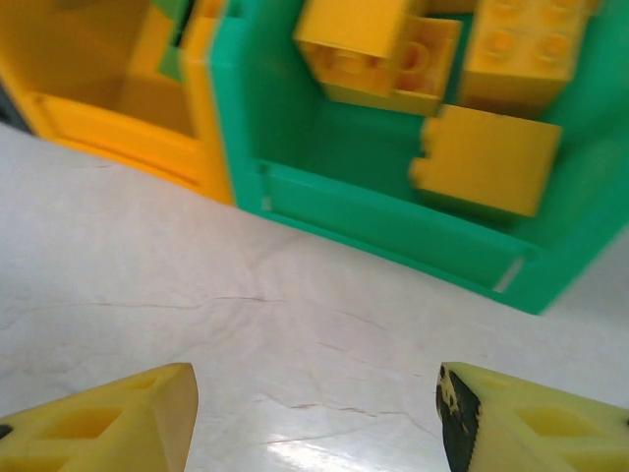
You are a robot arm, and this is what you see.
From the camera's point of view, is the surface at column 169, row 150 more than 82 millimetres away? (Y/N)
Y.
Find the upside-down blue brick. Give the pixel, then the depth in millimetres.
I can't find the upside-down blue brick in this picture.
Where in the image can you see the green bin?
column 393, row 221
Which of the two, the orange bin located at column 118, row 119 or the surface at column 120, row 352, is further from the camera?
The surface at column 120, row 352.
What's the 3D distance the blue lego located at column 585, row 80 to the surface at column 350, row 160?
I can't tell, because I don't see any blue lego.
